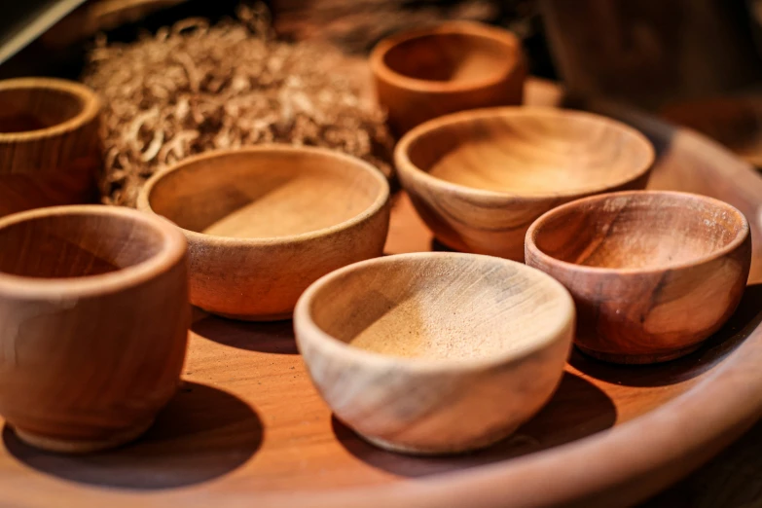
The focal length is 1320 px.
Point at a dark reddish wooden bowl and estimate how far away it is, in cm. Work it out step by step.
Position in the image: (644, 271)
Endpoints: (526, 257), (747, 276)
Size in the image = √((747 - 526)² + (276 - 257)²) = 222 px
Real size ≈ 9.0 cm
Distance from the camera = focal length × real size / size in the image = 1320 × 9.0 / 222 = 53.5 cm
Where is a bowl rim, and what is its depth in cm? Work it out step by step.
Position in the image: (428, 363)
Endpoints: (294, 322), (574, 320)
Size in the image = √((574 - 294)² + (322 - 320)²) = 280 px
Real size ≈ 10.0 cm
Distance from the camera = focal length × real size / size in the image = 1320 × 10.0 / 280 = 47.1 cm
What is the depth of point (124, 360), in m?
0.472
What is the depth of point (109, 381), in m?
0.474
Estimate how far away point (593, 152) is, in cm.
72.3
